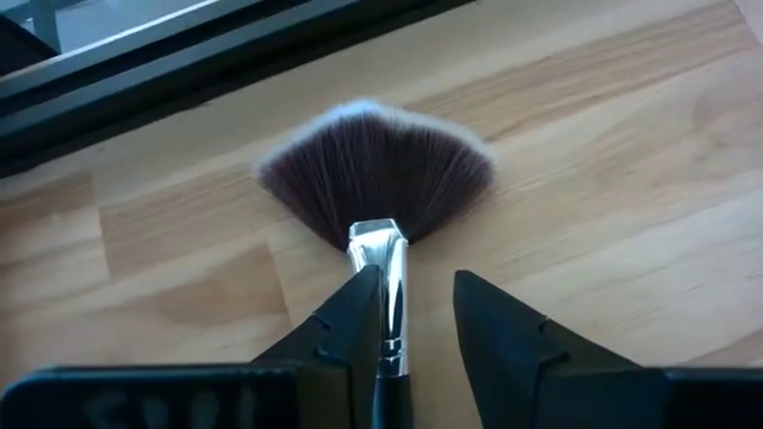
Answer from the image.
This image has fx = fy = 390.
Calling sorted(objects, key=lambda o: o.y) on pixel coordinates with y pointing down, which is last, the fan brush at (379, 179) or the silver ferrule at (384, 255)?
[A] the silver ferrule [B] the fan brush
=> [A]
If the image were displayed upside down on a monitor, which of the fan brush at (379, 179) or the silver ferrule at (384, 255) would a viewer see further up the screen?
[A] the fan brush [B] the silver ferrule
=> [B]
